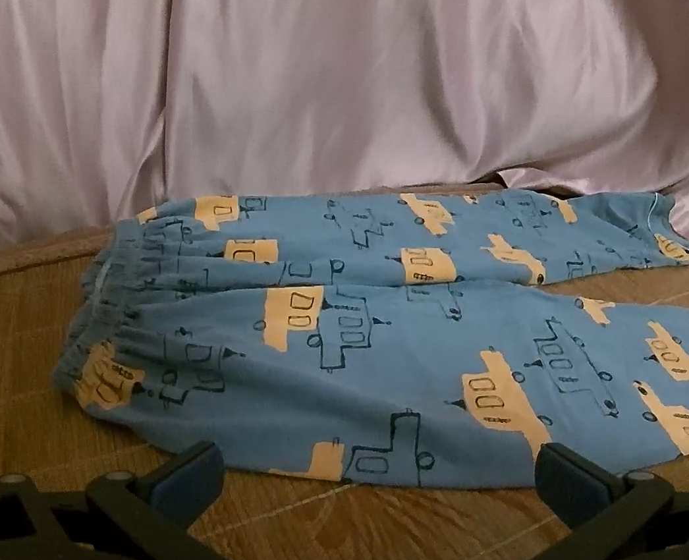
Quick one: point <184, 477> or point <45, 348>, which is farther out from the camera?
point <45, 348>
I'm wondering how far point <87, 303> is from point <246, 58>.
28.0 centimeters
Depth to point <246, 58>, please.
43.0 centimeters
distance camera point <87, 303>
27.6 centimeters
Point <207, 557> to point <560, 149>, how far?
63.3 centimeters
